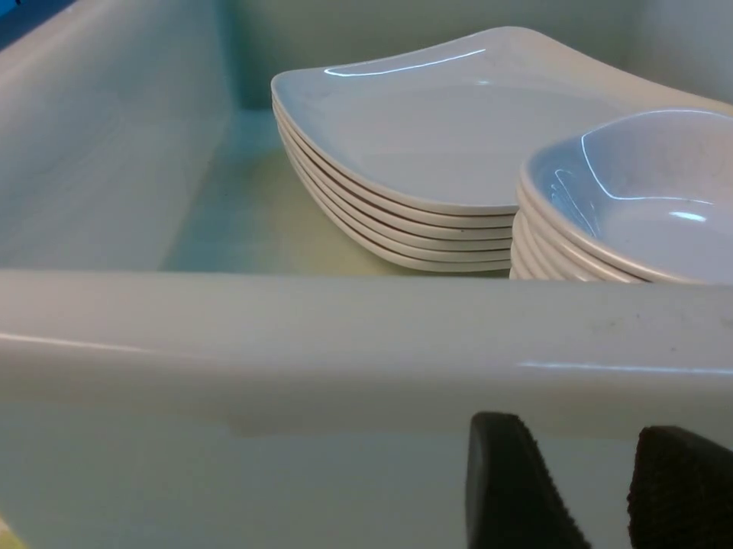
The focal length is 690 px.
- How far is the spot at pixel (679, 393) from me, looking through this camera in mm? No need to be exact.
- approx. 123mm
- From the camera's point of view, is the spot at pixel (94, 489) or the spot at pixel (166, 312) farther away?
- the spot at pixel (94, 489)
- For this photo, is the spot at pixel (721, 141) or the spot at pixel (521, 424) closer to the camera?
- the spot at pixel (521, 424)
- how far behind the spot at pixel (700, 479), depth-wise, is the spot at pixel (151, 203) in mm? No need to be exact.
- approx. 291mm
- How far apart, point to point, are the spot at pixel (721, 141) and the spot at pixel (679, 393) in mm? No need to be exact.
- approx. 202mm
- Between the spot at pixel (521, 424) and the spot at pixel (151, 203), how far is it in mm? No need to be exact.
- approx. 324mm
